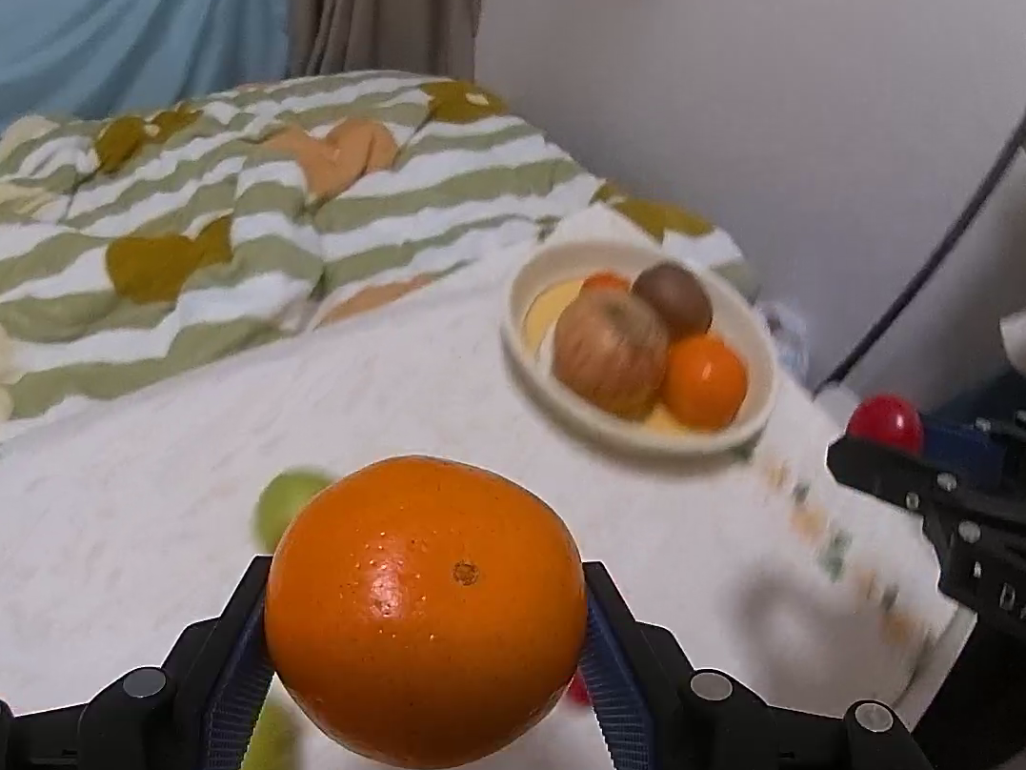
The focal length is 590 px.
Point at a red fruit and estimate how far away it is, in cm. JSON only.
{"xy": [887, 419], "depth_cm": 15.8}
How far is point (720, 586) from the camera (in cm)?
29.1
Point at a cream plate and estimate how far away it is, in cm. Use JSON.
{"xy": [558, 265], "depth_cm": 42.0}
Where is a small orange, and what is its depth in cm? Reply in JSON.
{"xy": [707, 376], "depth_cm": 32.8}
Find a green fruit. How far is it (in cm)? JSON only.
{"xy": [283, 496], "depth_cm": 25.5}
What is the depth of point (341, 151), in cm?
86.8
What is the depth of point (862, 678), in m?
0.251
